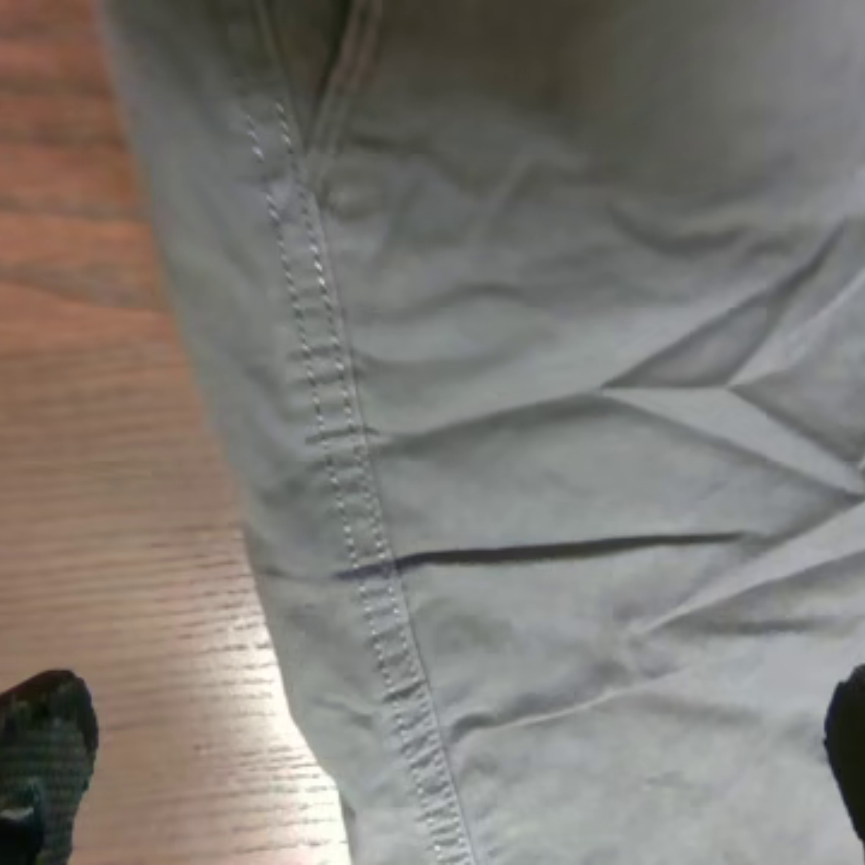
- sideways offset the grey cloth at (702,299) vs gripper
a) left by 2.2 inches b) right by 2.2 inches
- b
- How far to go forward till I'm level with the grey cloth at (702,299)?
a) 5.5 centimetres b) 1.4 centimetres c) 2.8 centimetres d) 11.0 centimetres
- d
